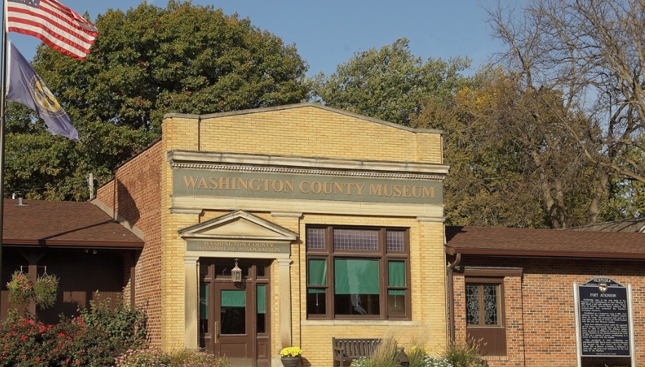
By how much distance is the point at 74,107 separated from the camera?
128ft

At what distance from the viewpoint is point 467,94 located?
4987 cm

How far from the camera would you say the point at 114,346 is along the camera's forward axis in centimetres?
2097

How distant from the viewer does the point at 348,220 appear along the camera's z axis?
958 inches

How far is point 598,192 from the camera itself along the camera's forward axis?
4525cm

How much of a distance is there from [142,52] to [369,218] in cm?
1992

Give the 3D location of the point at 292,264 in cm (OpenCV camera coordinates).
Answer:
(-75, 202, 2350)

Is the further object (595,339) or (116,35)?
(116,35)

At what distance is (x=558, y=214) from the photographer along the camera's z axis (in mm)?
46862

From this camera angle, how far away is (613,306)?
26708mm

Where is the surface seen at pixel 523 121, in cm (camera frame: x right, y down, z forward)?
(897, -278, 4258)

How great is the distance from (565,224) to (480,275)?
68.4 ft

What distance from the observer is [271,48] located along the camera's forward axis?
44220mm

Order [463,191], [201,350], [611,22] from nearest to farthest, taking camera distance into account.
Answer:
1. [201,350]
2. [611,22]
3. [463,191]

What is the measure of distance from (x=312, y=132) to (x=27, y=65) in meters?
7.42

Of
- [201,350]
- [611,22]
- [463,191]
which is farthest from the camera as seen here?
[463,191]

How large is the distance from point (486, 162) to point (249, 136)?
86.5 ft

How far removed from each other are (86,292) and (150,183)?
3522 millimetres

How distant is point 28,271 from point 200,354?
669 cm

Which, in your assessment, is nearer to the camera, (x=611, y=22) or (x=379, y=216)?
(x=379, y=216)

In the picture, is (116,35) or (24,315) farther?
(116,35)

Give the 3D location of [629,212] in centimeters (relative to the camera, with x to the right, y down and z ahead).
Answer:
(1837, 175, 5744)

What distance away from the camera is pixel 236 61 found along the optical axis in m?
42.0
